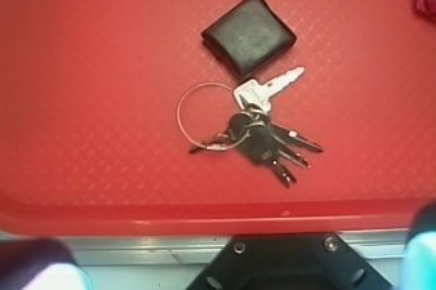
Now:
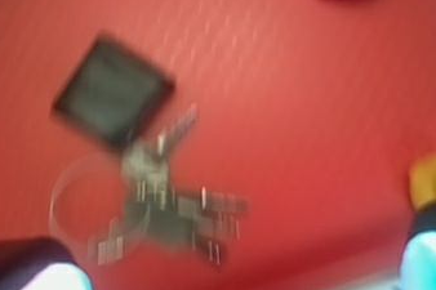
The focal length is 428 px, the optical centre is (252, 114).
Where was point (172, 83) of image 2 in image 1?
[291, 44]
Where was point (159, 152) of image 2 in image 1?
[265, 94]
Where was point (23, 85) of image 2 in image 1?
[180, 16]
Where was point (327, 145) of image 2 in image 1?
[392, 123]
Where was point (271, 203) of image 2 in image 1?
[339, 154]
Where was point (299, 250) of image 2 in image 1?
[351, 197]
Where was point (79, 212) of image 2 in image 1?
[193, 119]
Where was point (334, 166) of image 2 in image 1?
[394, 141]
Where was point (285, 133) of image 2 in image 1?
[363, 106]
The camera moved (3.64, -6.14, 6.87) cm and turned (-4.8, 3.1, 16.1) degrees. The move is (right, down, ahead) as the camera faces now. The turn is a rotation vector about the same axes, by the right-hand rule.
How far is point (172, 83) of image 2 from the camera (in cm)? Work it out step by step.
In image 1: (291, 44)
Lens distortion: small
Corrected for the turn = (291, 44) rotated by (4.8, -3.1, -16.1) degrees = (242, 2)
Shift in y = 2 - 83 = -81 px
Pixels from centre = 2 - 114 = -112 px
Depth = (focal length * move down - pixels from centre * move ahead) / shift = (428 * (-6.14) - (-112) * 6.87) / (-81) = (-2627.92 - (-769.44)) / (-81) = -1858.48 / (-81) = 22.9 cm
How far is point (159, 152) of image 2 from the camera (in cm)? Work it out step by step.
In image 1: (265, 94)
Lens distortion: small
Corrected for the turn = (265, 94) rotated by (4.8, -3.1, -16.1) degrees = (231, 59)
Shift in y = 59 - 152 = -93 px
Pixels from centre = 59 - 114 = -55 px
Depth = (focal length * move down - pixels from centre * move ahead) / shift = (428 * (-6.14) - (-55) * 6.87) / (-93) = (-2627.92 - (-377.85)) / (-93) = -2250.07 / (-93) = 24.2 cm
